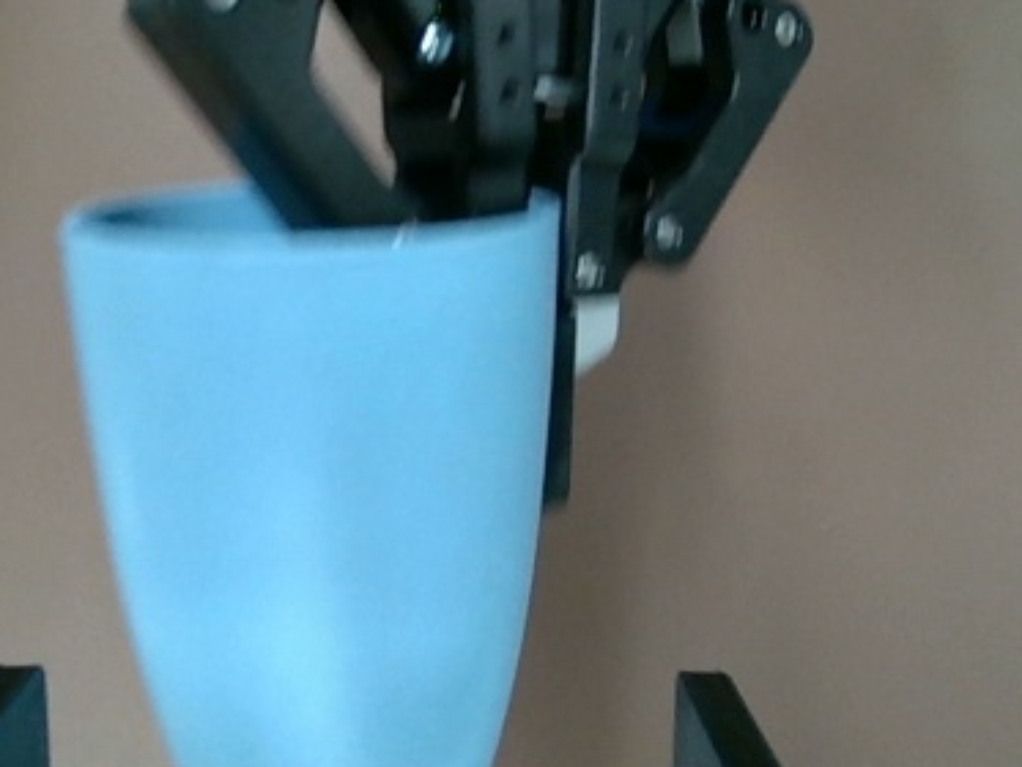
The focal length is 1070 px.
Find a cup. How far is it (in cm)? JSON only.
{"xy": [319, 401], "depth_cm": 15.7}
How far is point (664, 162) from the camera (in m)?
0.208
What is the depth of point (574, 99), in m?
0.191
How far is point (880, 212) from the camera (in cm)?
59.0
